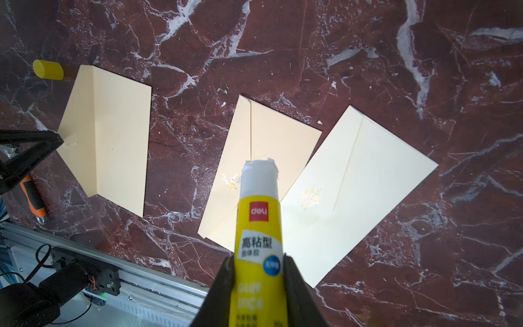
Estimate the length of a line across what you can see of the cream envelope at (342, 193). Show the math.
Actual size: about 11.2 cm
Opposite edges: (310, 160), (374, 226)
Size in pixels = sqrt((374 - 310)^2 + (226 - 160)^2) = 92 px
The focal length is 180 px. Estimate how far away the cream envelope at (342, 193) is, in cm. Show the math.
Distance = focal length * actual size / size in pixels = 180 * 11.2 / 92 = 21.9 cm
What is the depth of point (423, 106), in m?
0.188
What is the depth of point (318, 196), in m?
0.240
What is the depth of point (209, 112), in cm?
25.3
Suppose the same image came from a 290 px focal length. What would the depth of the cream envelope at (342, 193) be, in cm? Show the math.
Distance = focal length * actual size / size in pixels = 290 * 11.2 / 92 = 35.3 cm
